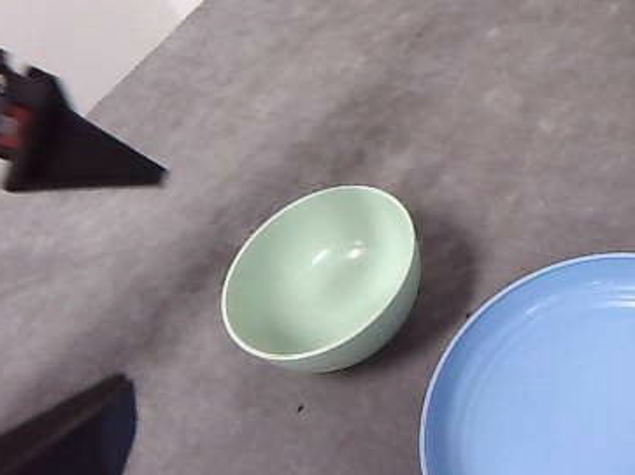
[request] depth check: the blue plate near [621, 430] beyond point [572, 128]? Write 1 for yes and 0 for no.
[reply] 0
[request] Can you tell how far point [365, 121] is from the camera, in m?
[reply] 0.665 meters.
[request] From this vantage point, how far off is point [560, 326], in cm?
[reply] 45.1 centimeters.
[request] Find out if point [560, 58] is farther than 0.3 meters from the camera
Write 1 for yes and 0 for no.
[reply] 1
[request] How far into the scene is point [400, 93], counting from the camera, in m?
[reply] 0.668 meters.
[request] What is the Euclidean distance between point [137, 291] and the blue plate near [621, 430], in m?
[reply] 0.397 meters.
